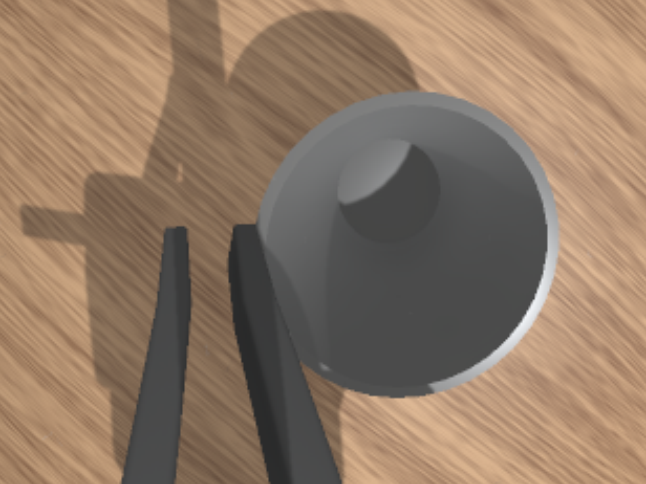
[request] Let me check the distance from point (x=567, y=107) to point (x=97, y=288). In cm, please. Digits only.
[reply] 24.2
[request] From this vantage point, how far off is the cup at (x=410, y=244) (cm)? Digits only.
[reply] 22.3
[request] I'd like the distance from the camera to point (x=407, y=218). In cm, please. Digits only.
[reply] 22.8
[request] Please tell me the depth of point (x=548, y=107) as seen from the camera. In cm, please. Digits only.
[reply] 21.7
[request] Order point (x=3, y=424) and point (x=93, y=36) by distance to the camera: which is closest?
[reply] point (x=93, y=36)
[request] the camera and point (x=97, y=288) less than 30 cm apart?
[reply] Yes.
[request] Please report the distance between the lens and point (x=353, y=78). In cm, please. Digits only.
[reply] 22.0
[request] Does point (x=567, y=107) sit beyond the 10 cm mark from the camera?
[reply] Yes.
